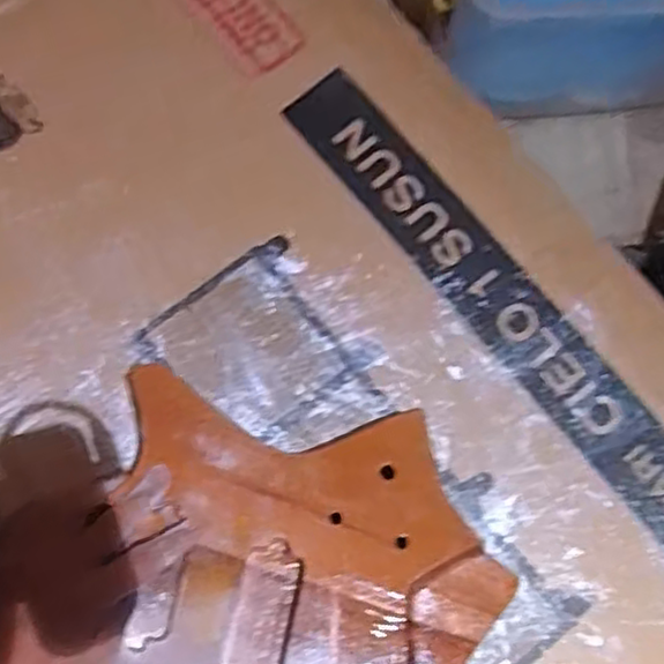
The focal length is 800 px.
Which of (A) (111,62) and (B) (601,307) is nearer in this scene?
(B) (601,307)

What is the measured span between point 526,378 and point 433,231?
0.132 meters

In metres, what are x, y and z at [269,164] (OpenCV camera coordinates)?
(-0.050, -0.125, 0.653)

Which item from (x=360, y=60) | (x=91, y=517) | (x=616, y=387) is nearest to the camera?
(x=91, y=517)

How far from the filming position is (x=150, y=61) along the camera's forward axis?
680 millimetres

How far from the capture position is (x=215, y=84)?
674 millimetres

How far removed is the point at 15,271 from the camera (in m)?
0.607

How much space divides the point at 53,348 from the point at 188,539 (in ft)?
0.631

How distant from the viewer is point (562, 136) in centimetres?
123.0

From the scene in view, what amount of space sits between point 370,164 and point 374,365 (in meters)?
0.159

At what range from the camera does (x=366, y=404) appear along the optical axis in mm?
590

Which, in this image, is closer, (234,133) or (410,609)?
(410,609)

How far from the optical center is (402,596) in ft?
1.641

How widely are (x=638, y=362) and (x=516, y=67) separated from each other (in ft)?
2.155

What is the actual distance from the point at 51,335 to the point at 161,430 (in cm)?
13.2

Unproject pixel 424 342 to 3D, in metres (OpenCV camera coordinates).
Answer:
(0.068, 0.011, 0.608)

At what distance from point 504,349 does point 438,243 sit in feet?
0.313

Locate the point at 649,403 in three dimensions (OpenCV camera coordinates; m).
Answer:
(0.232, 0.055, 0.595)

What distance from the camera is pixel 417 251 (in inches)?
24.92

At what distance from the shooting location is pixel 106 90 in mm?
668

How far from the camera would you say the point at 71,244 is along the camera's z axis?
2.026 ft

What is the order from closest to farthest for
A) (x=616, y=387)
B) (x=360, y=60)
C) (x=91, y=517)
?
(x=91, y=517), (x=616, y=387), (x=360, y=60)

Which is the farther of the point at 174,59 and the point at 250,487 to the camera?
the point at 174,59
